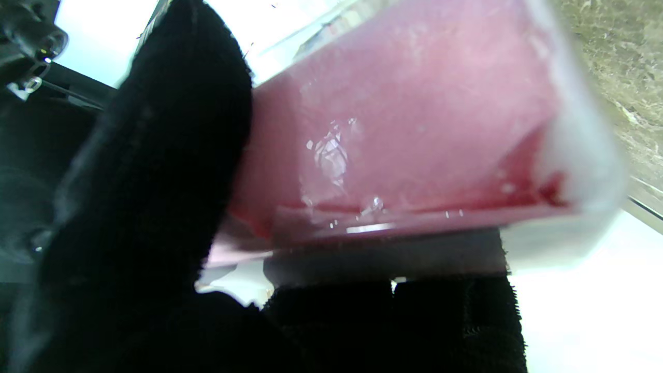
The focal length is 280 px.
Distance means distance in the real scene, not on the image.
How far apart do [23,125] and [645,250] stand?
2.174 ft

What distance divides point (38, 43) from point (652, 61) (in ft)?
1.060

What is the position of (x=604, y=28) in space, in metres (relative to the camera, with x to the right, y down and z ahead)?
(0.171, -0.103, 0.176)

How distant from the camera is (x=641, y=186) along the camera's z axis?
328 mm

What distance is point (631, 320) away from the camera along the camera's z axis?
1.255 feet

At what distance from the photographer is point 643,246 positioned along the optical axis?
39.6cm

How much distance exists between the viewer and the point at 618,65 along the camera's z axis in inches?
7.61

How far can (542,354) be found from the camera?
0.435 metres

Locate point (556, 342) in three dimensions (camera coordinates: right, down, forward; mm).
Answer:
(338, 232, 428)

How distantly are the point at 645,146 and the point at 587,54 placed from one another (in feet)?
0.398

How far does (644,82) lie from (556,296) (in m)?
0.381

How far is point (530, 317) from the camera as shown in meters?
0.459

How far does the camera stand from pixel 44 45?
11.7 cm

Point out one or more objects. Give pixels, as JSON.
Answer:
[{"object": "bottle", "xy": [404, 118]}]

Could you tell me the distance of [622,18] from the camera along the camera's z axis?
0.160 metres
